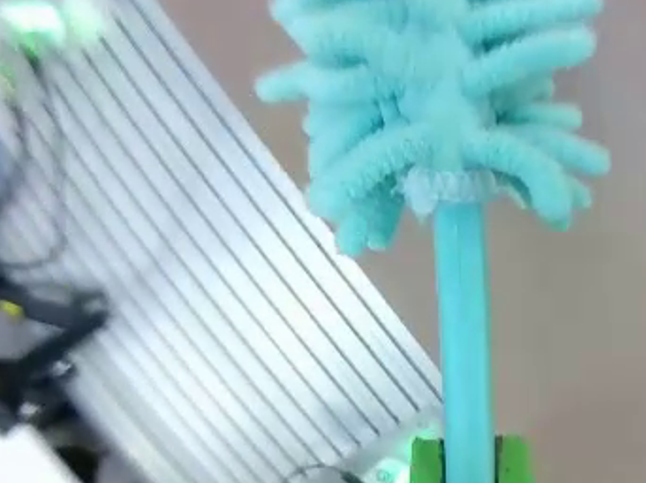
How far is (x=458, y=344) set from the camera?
11.7 centimetres

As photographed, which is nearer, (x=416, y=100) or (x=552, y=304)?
(x=416, y=100)

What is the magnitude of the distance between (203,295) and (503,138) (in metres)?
0.710

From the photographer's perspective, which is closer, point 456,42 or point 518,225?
point 456,42

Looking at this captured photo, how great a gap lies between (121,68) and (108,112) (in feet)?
0.177

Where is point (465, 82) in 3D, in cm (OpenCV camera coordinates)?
(2.4, -2.7, 11.1)

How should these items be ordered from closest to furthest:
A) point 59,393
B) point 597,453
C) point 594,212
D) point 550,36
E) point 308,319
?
point 550,36, point 594,212, point 597,453, point 308,319, point 59,393

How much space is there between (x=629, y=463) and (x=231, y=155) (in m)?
0.517

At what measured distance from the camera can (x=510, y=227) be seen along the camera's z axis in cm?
53.3

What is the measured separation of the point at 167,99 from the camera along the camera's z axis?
29.44 inches

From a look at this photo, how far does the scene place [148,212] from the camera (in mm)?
788

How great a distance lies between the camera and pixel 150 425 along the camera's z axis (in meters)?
0.868

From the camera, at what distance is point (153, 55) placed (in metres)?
0.738

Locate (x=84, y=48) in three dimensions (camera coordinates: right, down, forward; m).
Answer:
(-0.288, -0.228, 0.757)

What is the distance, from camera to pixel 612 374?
1.757ft

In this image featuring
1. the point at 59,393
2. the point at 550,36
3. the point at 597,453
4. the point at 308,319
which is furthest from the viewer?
the point at 59,393

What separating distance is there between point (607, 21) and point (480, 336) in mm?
443

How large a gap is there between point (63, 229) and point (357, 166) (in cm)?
79.0

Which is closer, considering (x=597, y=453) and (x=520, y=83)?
(x=520, y=83)

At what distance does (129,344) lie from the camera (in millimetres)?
842

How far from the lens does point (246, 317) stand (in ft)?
2.577

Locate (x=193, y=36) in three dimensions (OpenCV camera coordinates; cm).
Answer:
(-11.6, -17.8, 57.3)

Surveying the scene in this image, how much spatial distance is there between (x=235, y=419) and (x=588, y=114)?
0.560m
